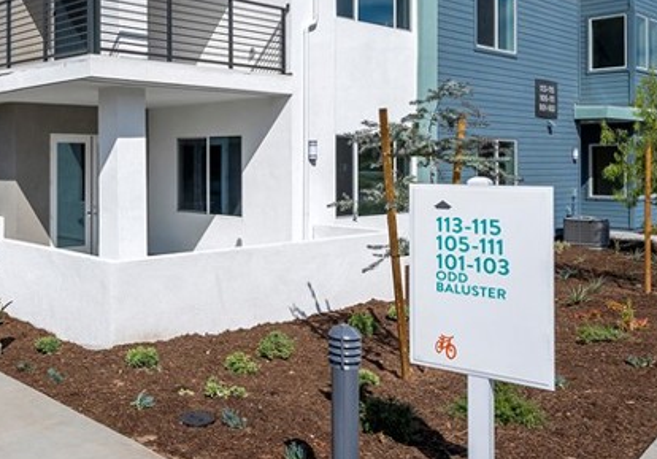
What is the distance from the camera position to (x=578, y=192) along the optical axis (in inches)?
909

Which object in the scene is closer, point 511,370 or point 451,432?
point 511,370

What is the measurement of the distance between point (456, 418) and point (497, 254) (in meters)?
2.38

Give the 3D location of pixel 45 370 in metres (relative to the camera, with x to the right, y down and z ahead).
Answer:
(-3.22, 1.60, 7.79)

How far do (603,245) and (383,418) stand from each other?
15340 millimetres

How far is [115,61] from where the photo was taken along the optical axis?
30.0ft

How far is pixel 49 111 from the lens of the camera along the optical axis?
13.5 m

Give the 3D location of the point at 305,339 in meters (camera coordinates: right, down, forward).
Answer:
(-0.40, 1.43, 9.96)

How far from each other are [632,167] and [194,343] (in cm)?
996

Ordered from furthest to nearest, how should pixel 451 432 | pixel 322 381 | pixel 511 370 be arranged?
pixel 322 381 → pixel 451 432 → pixel 511 370

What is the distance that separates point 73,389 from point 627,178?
39.8ft

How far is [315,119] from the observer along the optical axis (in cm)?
1278

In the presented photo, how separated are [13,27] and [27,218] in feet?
12.4

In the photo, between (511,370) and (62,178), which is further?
(62,178)

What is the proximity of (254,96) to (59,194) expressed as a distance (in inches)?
185

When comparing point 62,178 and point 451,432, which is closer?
point 451,432

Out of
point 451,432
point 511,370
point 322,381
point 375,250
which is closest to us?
point 511,370

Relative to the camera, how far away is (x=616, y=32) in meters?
24.3

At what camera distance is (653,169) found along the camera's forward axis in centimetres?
1492

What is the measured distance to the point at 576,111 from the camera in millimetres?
23110

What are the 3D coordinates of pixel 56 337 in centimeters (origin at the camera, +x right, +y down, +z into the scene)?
(-359, 142, 903)

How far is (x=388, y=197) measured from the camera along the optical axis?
8.44 m

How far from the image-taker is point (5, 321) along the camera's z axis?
9.77 meters
